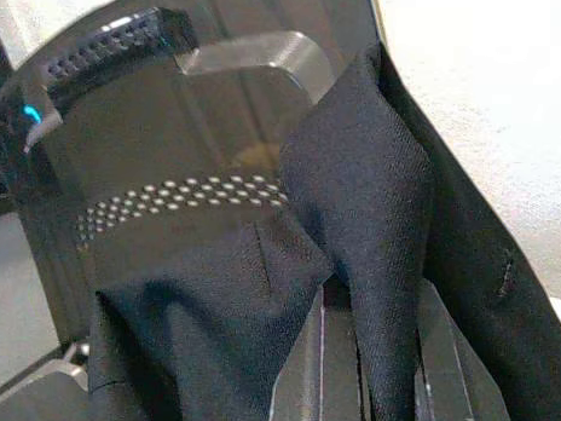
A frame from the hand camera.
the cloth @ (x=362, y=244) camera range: 8 cm
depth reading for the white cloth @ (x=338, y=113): White cloth not found
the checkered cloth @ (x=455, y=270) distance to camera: Not found
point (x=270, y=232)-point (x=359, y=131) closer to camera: Point (x=359, y=131)
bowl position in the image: Not visible
